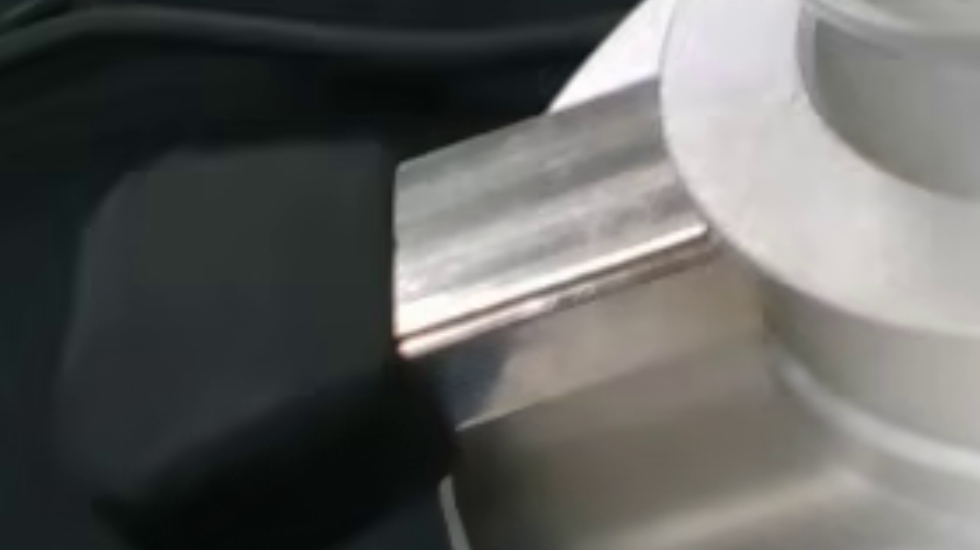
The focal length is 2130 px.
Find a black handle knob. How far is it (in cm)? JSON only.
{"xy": [246, 418], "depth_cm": 17.8}
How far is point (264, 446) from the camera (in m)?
0.178
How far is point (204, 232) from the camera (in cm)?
19.4
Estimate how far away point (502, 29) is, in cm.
39.4
